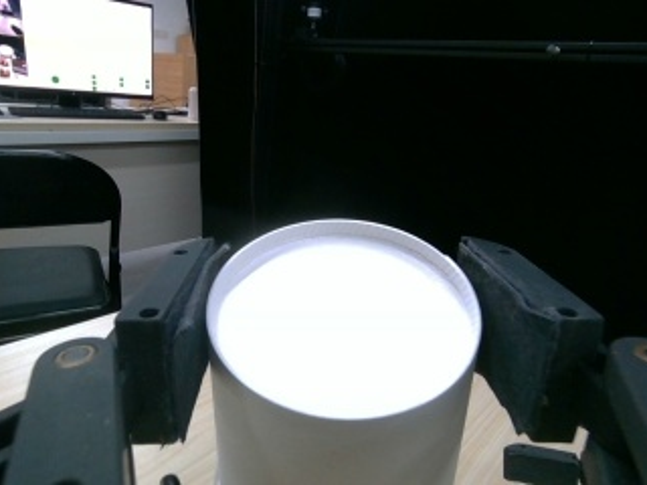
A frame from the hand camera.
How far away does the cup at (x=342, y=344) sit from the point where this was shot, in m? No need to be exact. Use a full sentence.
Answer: Relative to the camera, the cup at (x=342, y=344) sits at a depth of 0.08 meters.
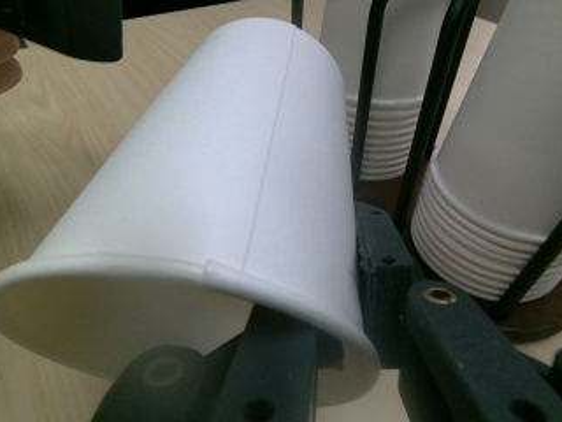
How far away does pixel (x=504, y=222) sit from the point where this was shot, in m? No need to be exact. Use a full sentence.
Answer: Relative to the camera, pixel (x=504, y=222) sits at a depth of 0.14 meters.
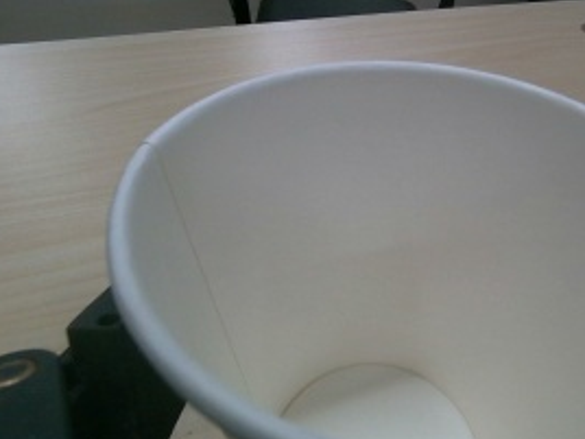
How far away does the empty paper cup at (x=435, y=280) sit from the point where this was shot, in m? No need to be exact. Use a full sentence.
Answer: Relative to the camera, the empty paper cup at (x=435, y=280) sits at a depth of 0.11 meters.
